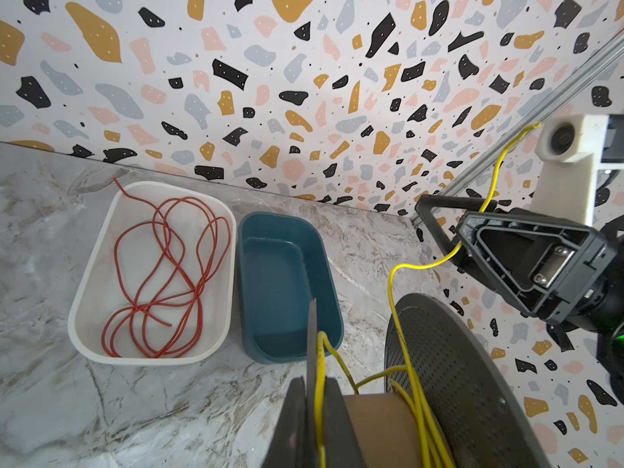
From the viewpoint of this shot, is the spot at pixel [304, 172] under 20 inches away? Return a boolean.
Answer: false
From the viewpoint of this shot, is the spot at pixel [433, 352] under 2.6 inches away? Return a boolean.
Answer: false
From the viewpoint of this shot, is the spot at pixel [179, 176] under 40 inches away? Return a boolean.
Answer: true
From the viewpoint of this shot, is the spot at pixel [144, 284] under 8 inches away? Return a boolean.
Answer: false
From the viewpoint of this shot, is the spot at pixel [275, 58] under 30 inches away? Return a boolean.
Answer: true
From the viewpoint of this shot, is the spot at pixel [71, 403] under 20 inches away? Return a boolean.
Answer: true
